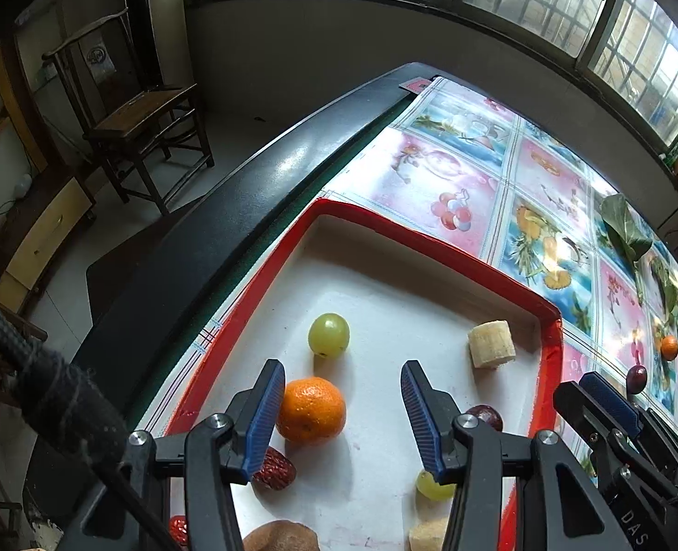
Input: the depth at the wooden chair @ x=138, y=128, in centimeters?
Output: 75.1 centimeters.
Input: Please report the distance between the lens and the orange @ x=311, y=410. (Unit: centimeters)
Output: 11.7 centimeters.
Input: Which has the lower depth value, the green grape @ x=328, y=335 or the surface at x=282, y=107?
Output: The green grape @ x=328, y=335.
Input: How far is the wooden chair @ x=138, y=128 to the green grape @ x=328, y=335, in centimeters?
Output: 111.1 centimeters.
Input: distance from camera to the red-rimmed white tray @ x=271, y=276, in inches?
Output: 6.7 inches.
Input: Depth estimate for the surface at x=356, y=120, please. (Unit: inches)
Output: 11.3 inches.
